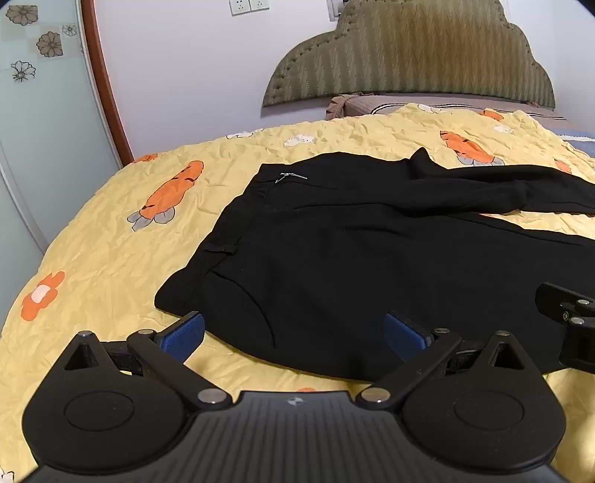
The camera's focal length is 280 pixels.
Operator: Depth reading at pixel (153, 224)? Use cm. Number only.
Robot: 37.7
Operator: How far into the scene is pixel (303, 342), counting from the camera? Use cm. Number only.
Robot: 19.9
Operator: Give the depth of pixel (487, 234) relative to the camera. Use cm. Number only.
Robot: 25.5
